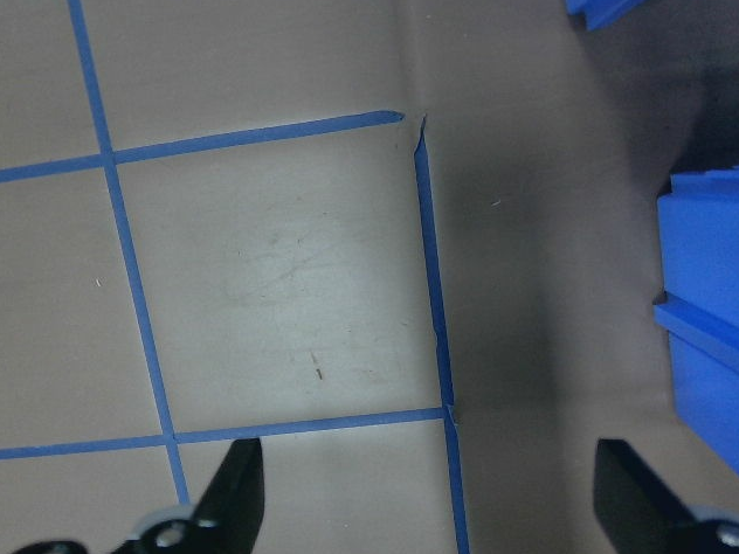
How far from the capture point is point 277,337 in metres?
0.44

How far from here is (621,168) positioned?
394mm

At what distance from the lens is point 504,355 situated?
0.43 meters

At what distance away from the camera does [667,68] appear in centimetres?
37.9

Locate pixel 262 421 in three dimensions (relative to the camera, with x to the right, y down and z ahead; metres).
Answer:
(-0.090, 0.122, 0.458)

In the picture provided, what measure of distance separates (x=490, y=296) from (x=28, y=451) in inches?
16.79

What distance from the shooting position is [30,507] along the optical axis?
49.4 centimetres

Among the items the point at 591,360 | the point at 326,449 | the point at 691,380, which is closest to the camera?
the point at 691,380

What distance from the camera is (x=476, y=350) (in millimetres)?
431

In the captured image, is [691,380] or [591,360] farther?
[591,360]

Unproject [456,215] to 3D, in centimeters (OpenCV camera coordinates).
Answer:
(6.6, -4.7, 41.1)

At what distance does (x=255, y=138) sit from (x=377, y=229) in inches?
4.54

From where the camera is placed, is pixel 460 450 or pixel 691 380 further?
pixel 460 450

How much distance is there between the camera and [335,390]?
0.45 metres

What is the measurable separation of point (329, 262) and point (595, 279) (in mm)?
206

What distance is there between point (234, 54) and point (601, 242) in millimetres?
308

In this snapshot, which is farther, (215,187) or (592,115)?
(215,187)

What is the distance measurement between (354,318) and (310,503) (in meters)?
0.17

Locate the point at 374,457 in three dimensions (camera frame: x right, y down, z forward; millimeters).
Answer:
(4, 153, 457)

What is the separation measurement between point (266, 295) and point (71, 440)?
0.22m

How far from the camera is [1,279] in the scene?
0.45 meters

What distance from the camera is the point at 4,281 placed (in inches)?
17.75

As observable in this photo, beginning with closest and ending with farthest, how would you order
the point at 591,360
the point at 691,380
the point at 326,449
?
the point at 691,380 < the point at 591,360 < the point at 326,449
